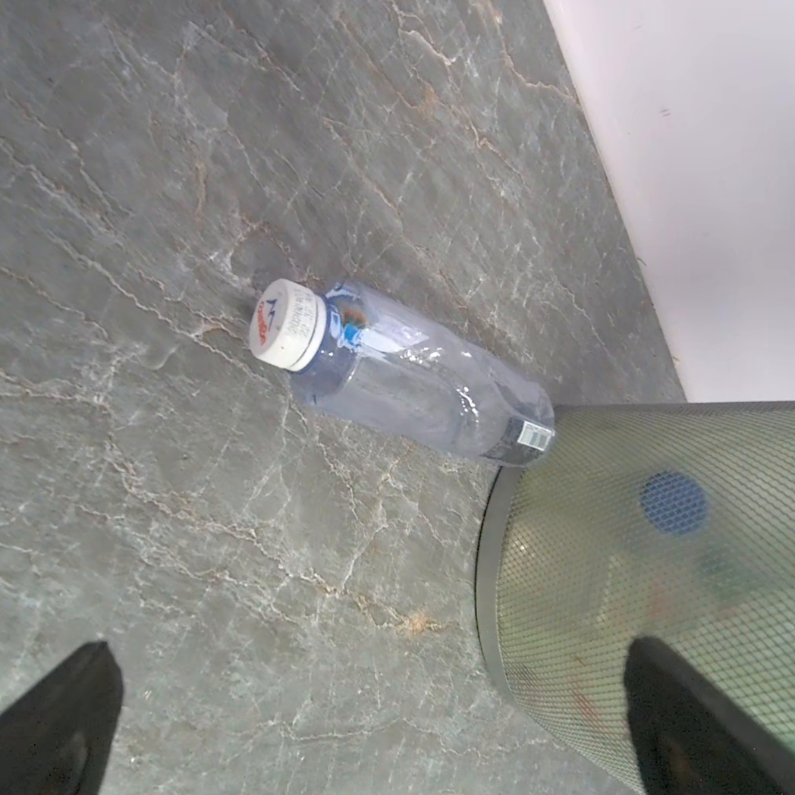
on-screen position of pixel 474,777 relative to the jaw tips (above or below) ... Below.
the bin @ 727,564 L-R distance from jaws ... Right: 17.0 cm.
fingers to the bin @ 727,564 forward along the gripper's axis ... 11.1 cm.
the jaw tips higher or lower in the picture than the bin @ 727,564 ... Lower.
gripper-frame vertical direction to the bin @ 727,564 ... Down.
